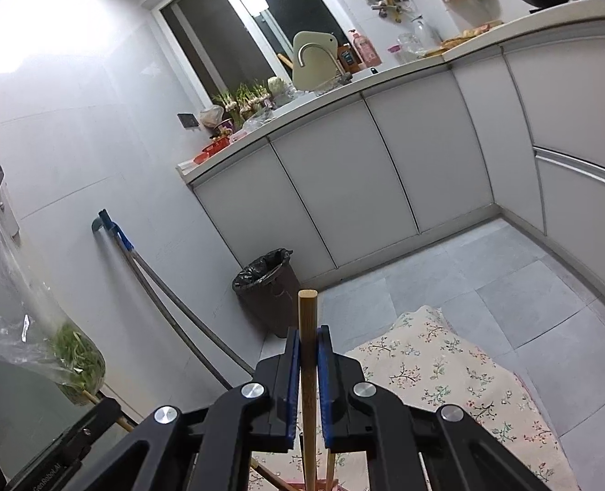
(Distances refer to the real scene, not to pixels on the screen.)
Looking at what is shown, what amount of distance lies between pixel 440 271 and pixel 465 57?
84.2 cm

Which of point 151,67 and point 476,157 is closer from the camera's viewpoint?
point 476,157

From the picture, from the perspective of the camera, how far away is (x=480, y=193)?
3.464ft

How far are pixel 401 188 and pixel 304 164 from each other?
16.10 inches

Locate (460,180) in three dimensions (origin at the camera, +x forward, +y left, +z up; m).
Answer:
(1.046, -0.672, 0.291)

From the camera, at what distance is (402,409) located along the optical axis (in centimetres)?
6.8

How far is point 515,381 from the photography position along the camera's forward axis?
11.57 inches

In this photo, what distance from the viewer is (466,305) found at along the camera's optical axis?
803 mm

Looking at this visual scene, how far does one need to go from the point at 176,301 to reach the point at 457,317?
84.8cm

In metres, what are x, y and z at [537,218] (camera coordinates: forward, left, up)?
(0.730, -0.831, 0.115)

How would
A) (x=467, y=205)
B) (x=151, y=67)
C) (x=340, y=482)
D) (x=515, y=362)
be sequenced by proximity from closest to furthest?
(x=340, y=482) < (x=515, y=362) < (x=467, y=205) < (x=151, y=67)

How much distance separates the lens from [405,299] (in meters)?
0.99

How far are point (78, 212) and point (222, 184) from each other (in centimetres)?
65.2

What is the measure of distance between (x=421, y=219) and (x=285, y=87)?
1.09m

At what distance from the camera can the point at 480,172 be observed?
39.93 inches

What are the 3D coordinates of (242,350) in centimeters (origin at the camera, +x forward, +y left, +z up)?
(102.8, 23.8, -40.8)

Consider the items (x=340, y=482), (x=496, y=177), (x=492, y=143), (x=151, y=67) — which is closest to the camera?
(x=340, y=482)

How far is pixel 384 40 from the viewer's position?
1249 mm

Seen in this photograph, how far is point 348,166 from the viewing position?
1074 mm

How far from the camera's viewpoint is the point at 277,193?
3.752 ft

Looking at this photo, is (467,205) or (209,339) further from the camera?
(467,205)

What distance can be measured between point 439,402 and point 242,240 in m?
1.06

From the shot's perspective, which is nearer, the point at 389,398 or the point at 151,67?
the point at 389,398
